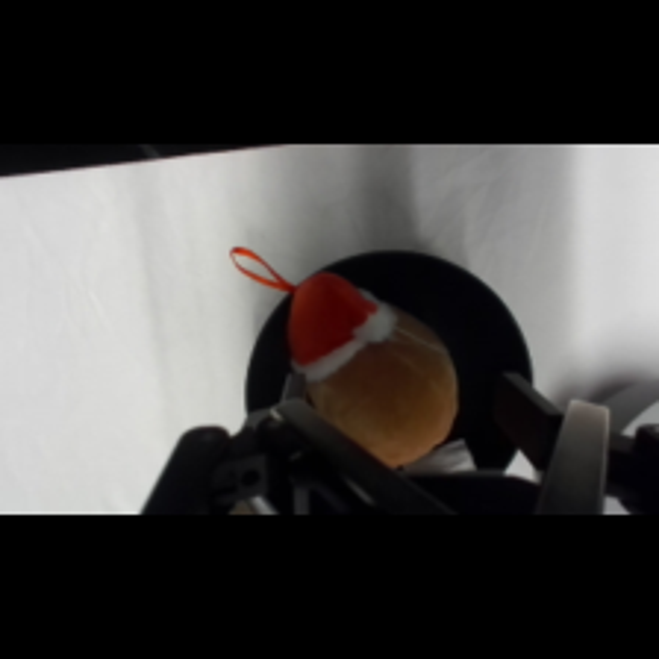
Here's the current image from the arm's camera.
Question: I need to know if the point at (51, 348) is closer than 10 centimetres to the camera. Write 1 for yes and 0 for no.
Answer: 0

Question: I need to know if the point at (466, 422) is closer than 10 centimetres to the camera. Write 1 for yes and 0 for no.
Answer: 0

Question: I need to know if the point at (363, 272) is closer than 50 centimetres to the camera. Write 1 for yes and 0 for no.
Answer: 1

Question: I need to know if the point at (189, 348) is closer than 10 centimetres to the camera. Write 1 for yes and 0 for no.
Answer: 0

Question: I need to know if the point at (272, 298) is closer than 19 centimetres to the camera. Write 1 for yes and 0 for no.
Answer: 0

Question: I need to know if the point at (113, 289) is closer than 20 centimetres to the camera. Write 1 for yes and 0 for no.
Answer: 0

